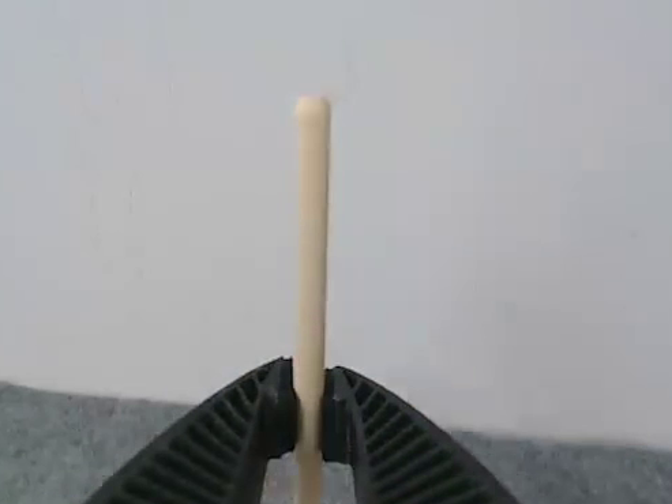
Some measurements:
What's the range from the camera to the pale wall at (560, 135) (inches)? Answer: 11.3 in
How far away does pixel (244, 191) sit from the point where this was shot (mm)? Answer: 333 mm
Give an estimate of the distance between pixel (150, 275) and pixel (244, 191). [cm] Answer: 9.2 cm
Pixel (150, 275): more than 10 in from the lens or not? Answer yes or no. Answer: yes
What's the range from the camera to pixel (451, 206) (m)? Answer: 0.318 m
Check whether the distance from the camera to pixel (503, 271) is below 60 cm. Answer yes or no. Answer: yes
